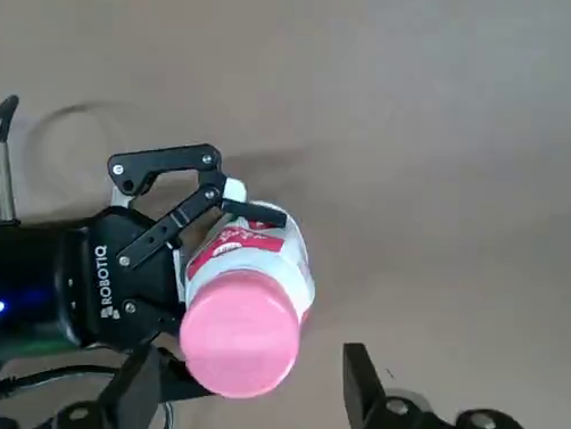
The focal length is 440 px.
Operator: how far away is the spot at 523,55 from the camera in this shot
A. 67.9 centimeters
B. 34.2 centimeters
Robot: B
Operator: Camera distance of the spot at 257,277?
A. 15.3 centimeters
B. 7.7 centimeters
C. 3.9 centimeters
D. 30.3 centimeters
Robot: A
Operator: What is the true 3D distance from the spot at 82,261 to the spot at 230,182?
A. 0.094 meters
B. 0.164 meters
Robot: A
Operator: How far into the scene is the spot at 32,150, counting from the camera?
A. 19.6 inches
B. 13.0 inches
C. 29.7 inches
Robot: B
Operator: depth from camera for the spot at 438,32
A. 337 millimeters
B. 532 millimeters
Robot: A
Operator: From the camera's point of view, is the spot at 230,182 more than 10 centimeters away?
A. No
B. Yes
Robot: B
